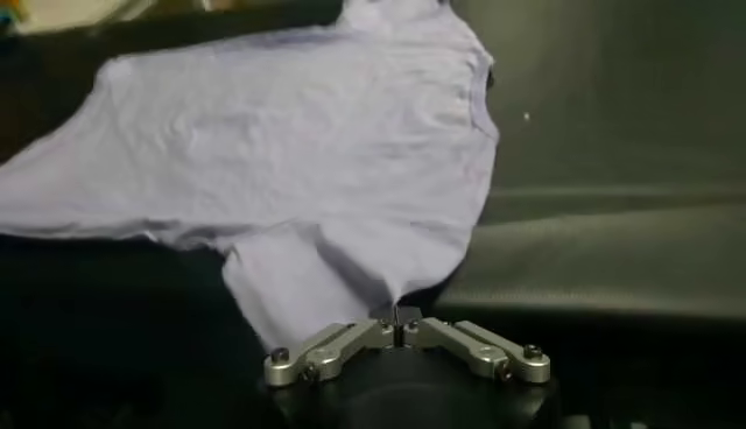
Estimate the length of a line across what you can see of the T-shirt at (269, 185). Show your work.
Real size ≈ 44.4 cm
Edges: (58, 238), (495, 129)
Apparent size = √((495 − 58)² + (238 − 129)²) = 450 px
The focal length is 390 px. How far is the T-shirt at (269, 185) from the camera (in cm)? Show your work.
Depth = focal length × real size ÷ apparent size = 390 × 44.4 ÷ 450 = 38.5 cm
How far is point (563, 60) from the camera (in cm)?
44.2
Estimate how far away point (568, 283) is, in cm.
26.7
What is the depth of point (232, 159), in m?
0.402
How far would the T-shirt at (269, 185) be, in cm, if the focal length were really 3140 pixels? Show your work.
Depth = focal length × real size ÷ apparent size = 3140 × 44.4 ÷ 450 = 309.8 cm
